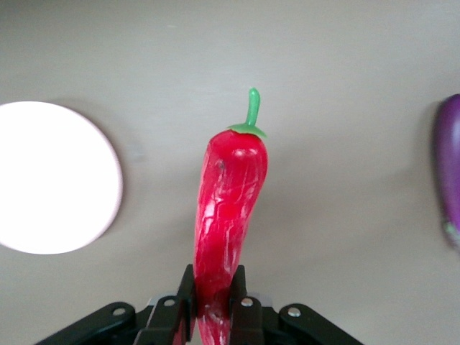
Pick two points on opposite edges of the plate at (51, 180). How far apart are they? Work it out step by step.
Physical size: about 19.6 cm
Edge pixels: (61, 106), (61, 253)
Size in pixels = 253 - 106 = 147 px
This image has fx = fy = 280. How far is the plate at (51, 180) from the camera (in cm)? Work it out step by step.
Depth = focal length * physical size / size in pixels = 280 * 19.6 / 147 = 37.3 cm
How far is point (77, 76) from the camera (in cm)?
36.1
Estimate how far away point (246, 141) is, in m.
0.12
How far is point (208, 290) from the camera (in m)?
0.13
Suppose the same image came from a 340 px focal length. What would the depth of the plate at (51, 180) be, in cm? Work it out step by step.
Depth = focal length * physical size / size in pixels = 340 * 19.6 / 147 = 45.3 cm
